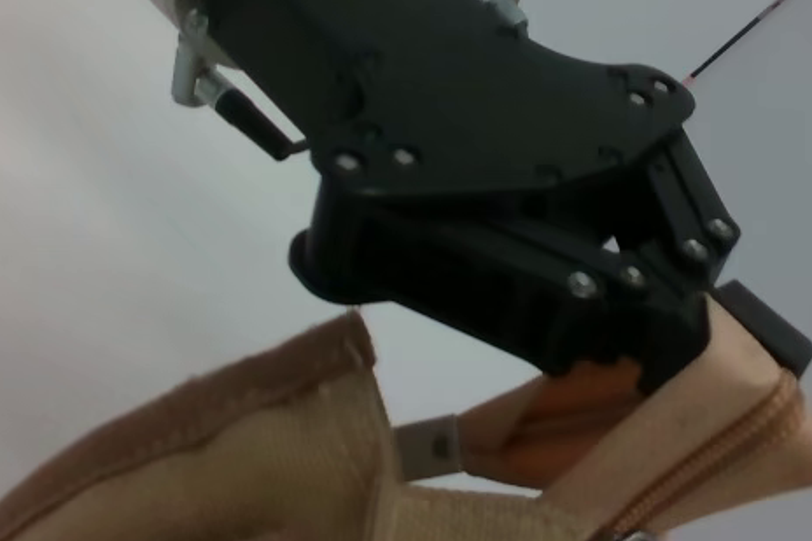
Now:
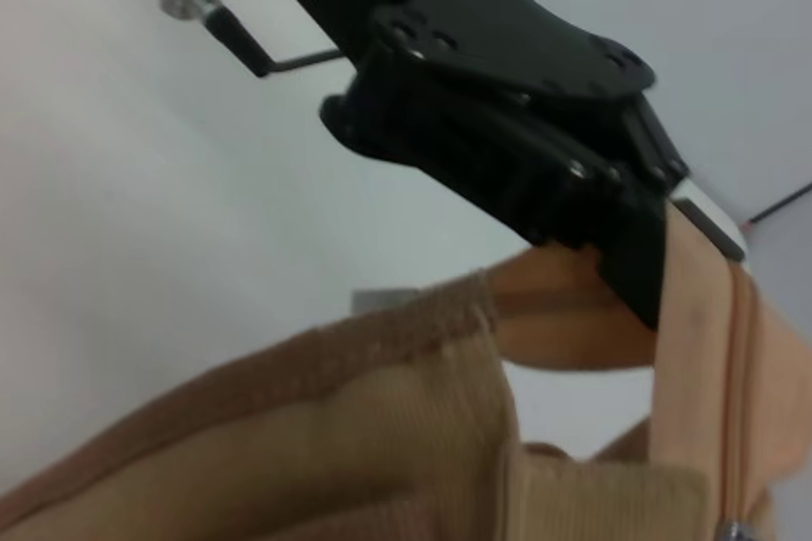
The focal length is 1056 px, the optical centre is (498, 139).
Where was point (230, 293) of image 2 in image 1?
[62, 284]
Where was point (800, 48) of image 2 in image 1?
out of view
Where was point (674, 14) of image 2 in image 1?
out of view
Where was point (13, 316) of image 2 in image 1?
out of view
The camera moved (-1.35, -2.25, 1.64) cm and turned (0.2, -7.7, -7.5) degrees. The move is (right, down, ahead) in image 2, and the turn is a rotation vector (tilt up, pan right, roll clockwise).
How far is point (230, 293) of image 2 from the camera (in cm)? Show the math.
Match in image 1: (62, 284)
Lens distortion: small
Corrected for the turn = (62, 284) rotated by (-0.2, 7.7, 7.5) degrees = (205, 235)
Parallax in y = 235 - 293 = -58 px
Pixels from centre = 235 - 139 = 96 px
Depth = (focal length × move down - pixels from centre × move ahead) / parallax = (1056 × (-2.25) - 96 × 1.64) / (-58) = (-2376 - 157.44) / (-58) = -2533.44 / (-58) = 43.7 cm
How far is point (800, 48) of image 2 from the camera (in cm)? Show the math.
Match in image 1: out of view, so can't triangulate
Depth by eye ≈ 72.4 cm
